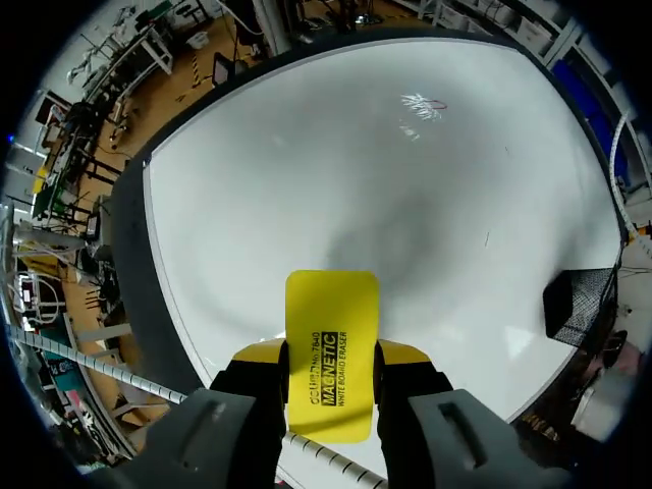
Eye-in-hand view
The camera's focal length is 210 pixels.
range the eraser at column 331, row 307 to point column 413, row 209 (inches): 5.0
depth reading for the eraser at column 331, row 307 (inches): 4.0
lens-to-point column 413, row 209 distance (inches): 7.1
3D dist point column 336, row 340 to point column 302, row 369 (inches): 0.9
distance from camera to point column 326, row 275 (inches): 4.1
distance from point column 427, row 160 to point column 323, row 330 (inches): 7.2
